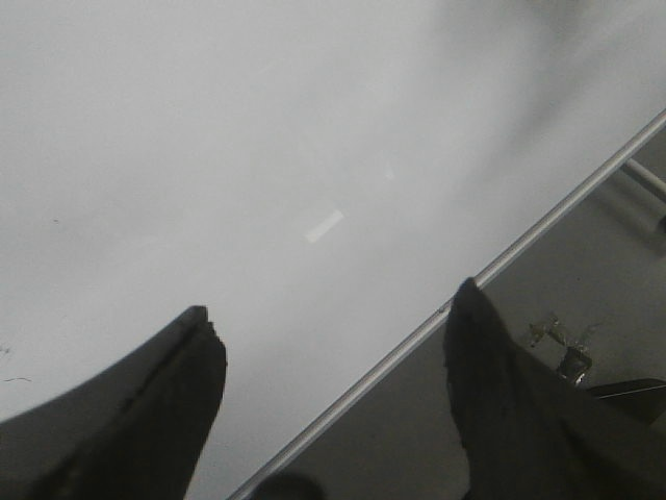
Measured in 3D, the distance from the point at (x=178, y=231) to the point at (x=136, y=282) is 4.0 cm.
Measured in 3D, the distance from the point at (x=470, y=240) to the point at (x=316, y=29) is 21.8 cm.
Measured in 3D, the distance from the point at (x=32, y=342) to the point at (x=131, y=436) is 26.5 cm.
